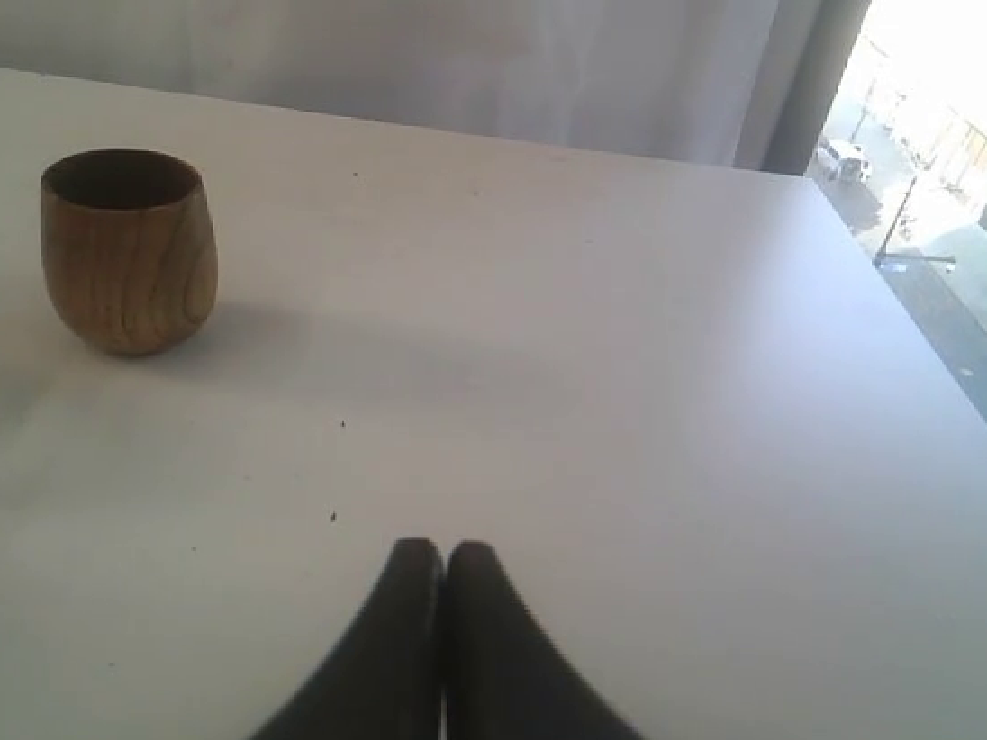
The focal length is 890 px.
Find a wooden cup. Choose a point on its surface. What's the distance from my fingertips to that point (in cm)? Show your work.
Where the fingertips would meet: at (446, 643), depth ≈ 12.0 cm
Wooden cup: at (126, 229), depth ≈ 37.0 cm
Forward = object depth - fingertip depth = 37.0 - 12.0 = 25.0 cm
Right of the fingertips ≈ -12.9 cm
Down from the fingertips ≈ -10.2 cm
Straight-line distance = √(forward² + right² + down²) = √(25.0² + (-12.9)² + (-10.2)²) = 29.9 cm
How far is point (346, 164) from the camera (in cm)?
64.7
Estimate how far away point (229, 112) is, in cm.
70.1
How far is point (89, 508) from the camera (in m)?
0.344
